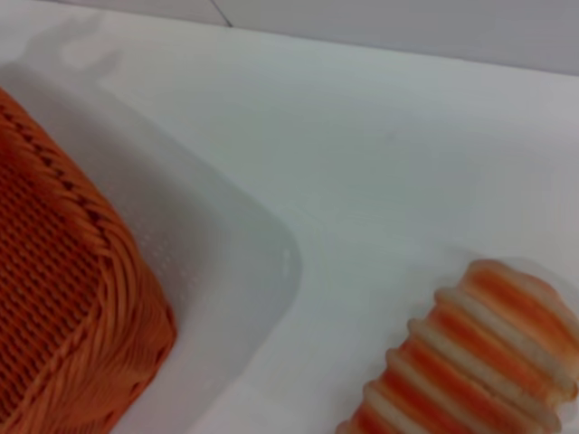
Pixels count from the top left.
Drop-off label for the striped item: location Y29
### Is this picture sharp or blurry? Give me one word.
Blurry

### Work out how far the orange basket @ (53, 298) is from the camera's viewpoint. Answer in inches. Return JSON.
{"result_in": 12.4}

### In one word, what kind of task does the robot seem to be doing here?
Sorting

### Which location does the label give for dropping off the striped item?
Location Y29

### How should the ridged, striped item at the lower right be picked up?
Gently, without squeezing hard

